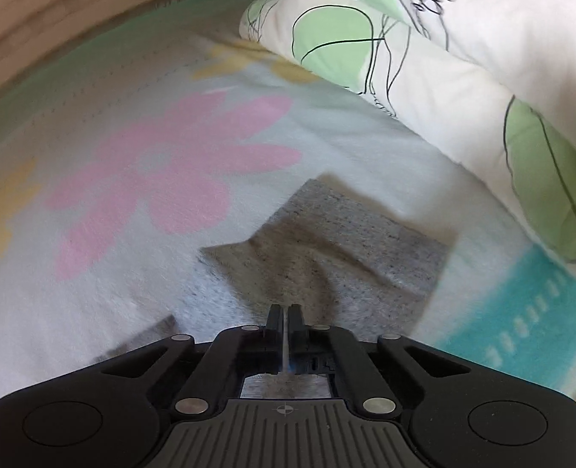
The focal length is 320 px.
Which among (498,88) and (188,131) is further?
(188,131)

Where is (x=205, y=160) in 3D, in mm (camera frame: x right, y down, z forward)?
(-80, -71, 296)

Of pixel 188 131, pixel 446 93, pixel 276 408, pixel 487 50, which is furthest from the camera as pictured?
pixel 188 131

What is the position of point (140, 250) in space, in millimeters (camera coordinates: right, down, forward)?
(-124, 13, 248)

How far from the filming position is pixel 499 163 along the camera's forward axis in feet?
0.695

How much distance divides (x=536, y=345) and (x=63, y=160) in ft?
1.769

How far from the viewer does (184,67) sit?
0.417 m

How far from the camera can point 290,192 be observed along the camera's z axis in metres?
0.262

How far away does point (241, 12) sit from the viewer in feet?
1.767

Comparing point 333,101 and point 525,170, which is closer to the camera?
point 525,170

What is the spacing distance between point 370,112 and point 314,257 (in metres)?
0.189

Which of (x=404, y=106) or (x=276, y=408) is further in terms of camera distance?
(x=404, y=106)

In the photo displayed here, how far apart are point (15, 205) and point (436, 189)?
0.494 m

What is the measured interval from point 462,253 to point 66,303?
333 millimetres

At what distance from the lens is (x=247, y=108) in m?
0.335

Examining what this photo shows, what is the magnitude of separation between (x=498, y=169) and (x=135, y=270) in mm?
310

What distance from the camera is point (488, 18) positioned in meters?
0.138

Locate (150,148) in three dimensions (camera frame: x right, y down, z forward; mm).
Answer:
(-151, -95, 319)

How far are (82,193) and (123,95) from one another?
193 millimetres

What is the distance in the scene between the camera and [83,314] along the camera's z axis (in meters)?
0.219

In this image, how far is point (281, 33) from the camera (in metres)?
0.359

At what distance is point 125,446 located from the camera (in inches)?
1.62

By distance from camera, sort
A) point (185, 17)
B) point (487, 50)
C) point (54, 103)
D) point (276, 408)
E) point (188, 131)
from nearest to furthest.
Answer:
point (276, 408)
point (487, 50)
point (188, 131)
point (54, 103)
point (185, 17)
